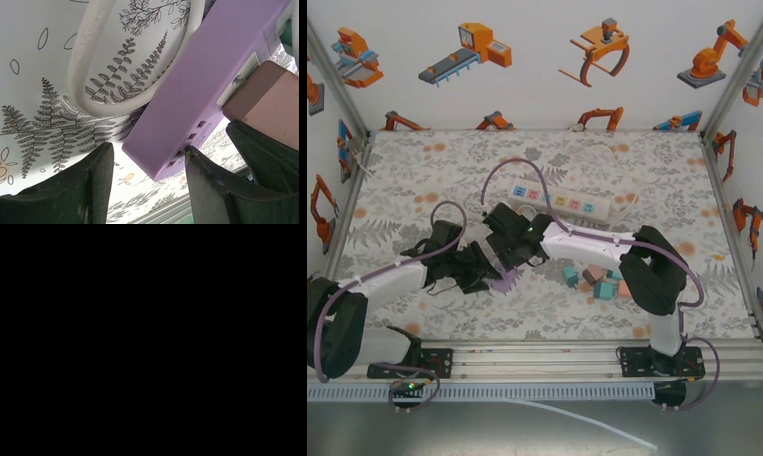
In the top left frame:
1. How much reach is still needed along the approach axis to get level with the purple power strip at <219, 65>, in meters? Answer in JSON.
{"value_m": 0.016}
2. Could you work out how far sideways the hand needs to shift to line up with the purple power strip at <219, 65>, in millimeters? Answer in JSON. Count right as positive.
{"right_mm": 36}
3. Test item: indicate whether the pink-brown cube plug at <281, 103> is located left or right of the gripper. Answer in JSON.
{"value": "right"}
